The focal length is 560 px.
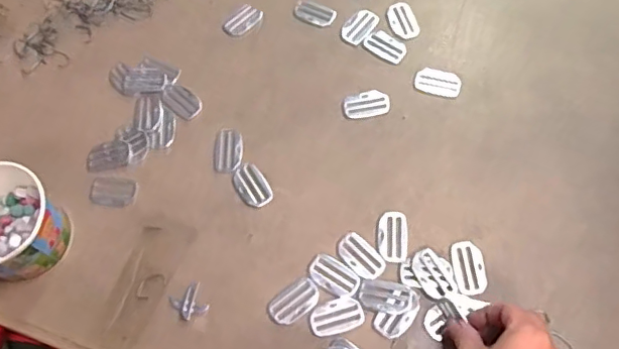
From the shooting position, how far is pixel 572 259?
0.50 meters

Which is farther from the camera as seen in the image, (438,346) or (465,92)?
(465,92)

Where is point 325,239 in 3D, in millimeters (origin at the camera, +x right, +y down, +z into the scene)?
(14, 59, 513)

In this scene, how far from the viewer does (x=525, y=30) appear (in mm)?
594

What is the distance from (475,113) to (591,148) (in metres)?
0.11

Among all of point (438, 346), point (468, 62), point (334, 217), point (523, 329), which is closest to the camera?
point (523, 329)

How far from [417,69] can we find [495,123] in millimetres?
96

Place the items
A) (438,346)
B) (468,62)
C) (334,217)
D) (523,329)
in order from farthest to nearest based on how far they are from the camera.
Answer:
(468,62)
(334,217)
(438,346)
(523,329)

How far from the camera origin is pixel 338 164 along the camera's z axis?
0.54m

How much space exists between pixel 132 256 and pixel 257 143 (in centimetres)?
16.0

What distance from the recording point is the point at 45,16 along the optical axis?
2.070 ft

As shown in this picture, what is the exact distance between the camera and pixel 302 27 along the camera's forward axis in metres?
0.61

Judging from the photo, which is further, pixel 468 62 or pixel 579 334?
pixel 468 62

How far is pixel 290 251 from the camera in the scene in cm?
51.2

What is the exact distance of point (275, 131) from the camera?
1.855ft

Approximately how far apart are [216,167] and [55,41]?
0.25 m

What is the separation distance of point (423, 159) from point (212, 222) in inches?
8.26

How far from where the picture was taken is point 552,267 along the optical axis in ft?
1.62

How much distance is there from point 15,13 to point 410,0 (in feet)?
1.47

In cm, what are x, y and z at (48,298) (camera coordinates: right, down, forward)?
(-23.5, 11.2, 50.6)

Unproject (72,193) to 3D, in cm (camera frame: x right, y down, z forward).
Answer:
(-23.0, 1.8, 54.4)

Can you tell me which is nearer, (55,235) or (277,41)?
(55,235)

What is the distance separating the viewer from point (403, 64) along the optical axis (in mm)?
584
